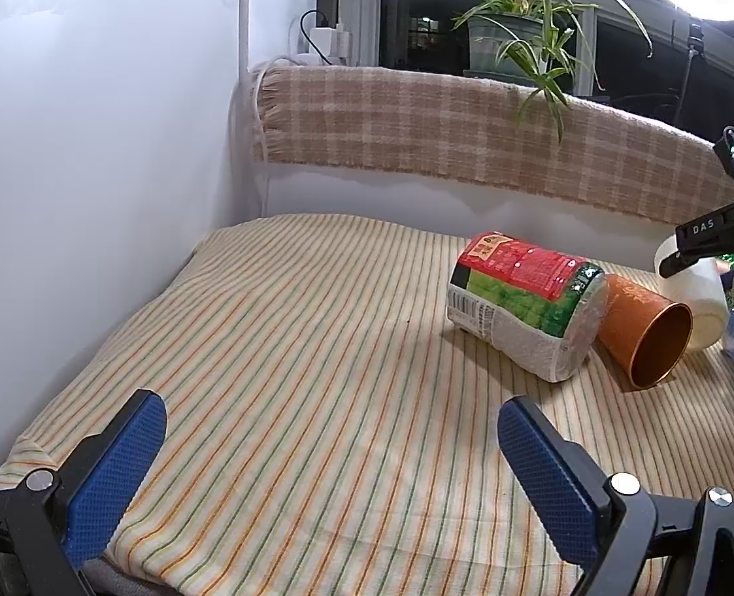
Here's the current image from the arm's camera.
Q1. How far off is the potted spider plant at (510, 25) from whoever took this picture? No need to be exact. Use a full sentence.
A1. The z-distance from the camera to the potted spider plant at (510, 25) is 0.46 metres.

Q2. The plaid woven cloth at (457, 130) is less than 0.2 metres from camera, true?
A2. no

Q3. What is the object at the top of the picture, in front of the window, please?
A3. A potted plant with long, thin leaves

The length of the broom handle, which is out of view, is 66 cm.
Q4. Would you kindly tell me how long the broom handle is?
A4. The broom handle is 66 cm long.

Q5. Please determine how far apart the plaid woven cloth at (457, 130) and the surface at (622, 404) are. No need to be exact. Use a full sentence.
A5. A string stretched from the plaid woven cloth at (457, 130) to the surface at (622, 404) would measure 0.36 metres.

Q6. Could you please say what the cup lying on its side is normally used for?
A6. It is normally used for holding drinks.

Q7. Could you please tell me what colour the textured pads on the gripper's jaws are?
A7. The textured pads are dark blue.

